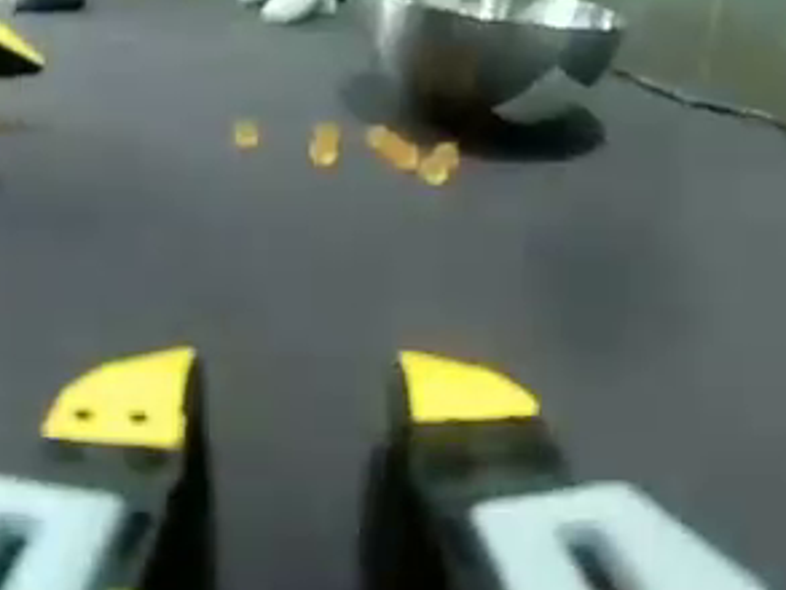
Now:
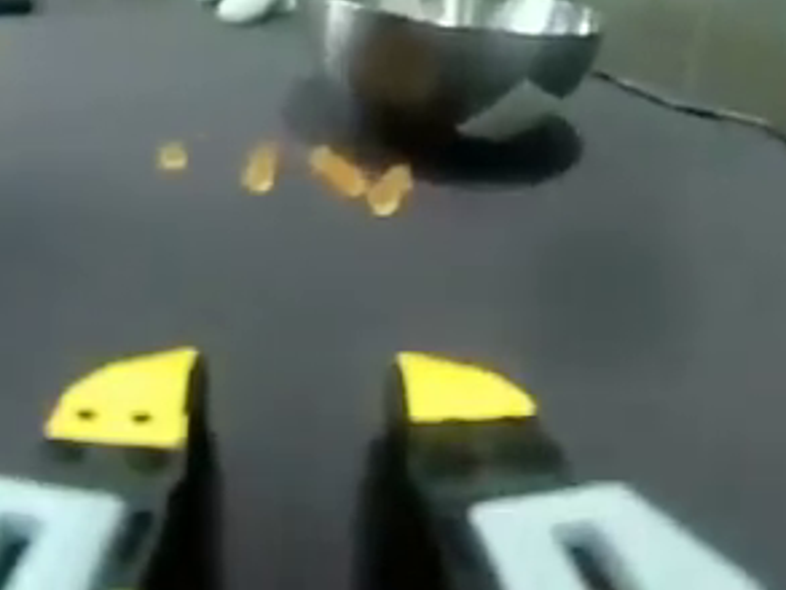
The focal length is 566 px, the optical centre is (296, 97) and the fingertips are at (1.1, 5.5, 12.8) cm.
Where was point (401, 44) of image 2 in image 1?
[446, 35]
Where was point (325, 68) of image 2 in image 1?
[379, 55]
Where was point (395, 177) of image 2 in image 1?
[443, 153]
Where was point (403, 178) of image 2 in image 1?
[451, 154]
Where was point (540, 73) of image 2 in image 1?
[568, 63]
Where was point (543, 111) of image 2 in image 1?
[569, 99]
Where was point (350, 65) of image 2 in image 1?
[401, 53]
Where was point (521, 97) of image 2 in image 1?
[552, 84]
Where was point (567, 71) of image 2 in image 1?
[592, 62]
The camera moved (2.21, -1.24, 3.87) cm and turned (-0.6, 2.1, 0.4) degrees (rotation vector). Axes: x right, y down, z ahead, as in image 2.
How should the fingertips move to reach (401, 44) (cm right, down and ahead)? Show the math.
Match in image 1: (446, 35)
Lens distortion: too large to triangulate
Depth ≈ 26.9 cm
Right of the camera = (x − centre x) × depth ÷ focal length = (401 − 296) × 26.9 ÷ 566 = 5.0 cm
Down from the camera = (y − centre y) × depth ÷ focal length = (44 − 97) × 26.9 ÷ 566 = -2.5 cm
Offset = (right, down, depth) − fingertips = (5.0, -2.5, 26.9) − (1.1, 5.5, 12.8) = (3.9, -8.0, 14.1) cm
Would the fingertips close on that exact spot? no
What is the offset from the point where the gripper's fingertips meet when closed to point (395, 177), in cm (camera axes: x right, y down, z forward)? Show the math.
Match in image 1: (443, 153)
Lens distortion: small
With the camera's turn undone = (443, 153) rotated by (0.6, -2.1, -0.4) degrees = (421, 146)
Shift in y = 146 − 177 = -31 px
Pixels from centre = 146 − 97 = 49 px
Depth = (focal length × move down − pixels from centre × move ahead) ÷ shift = (566 × (-1.24) − 49 × 3.87) ÷ (-31) = (-701.84 − 189.63) ÷ (-31) = -891.47 ÷ (-31) = 28.8 cm
Right of the camera = (x − centre x) × depth ÷ focal length = (395 − 296) × 28.8 ÷ 566 = 5.0 cm
Down from the camera = (y − centre y) × depth ÷ focal length = (177 − 97) × 28.8 ÷ 566 = 4.1 cm
Offset = (right, down, depth) − fingertips = (5.0, 4.1, 28.8) − (1.1, 5.5, 12.8) = (3.9, -1.4, 16.0) cm
Would the fingertips close on that exact spot? no
